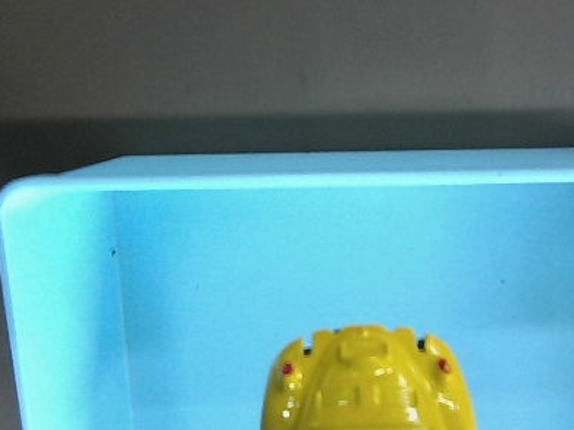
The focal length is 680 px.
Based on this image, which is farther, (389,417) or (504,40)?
(504,40)

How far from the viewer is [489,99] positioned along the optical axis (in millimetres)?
325

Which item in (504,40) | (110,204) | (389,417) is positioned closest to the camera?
(389,417)

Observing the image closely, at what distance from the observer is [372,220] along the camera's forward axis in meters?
0.34

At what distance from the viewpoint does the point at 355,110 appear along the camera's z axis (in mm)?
329

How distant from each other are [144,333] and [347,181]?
0.574 feet

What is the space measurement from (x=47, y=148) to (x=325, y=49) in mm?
147

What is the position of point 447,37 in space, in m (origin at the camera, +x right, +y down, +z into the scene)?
(0.076, -0.085, 0.319)

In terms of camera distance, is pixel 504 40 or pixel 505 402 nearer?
pixel 504 40

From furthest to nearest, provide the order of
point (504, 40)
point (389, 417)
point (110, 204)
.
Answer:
1. point (110, 204)
2. point (504, 40)
3. point (389, 417)

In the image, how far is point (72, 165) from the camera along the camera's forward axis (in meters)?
0.34

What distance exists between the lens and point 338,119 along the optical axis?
1.086 ft

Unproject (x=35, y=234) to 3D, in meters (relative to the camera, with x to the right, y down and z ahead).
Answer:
(-0.096, 0.007, 0.264)

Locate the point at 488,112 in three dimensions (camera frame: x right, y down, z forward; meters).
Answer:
(0.098, -0.050, 0.326)

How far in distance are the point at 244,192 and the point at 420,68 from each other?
0.11 metres

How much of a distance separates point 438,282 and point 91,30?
212 millimetres

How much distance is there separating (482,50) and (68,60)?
0.20 metres

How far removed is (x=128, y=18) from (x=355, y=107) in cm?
11.7

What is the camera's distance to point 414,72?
32.3cm

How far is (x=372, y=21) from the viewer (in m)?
0.32

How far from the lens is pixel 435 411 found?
0.16 m

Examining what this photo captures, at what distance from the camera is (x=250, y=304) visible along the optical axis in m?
0.35

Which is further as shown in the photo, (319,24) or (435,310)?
(435,310)
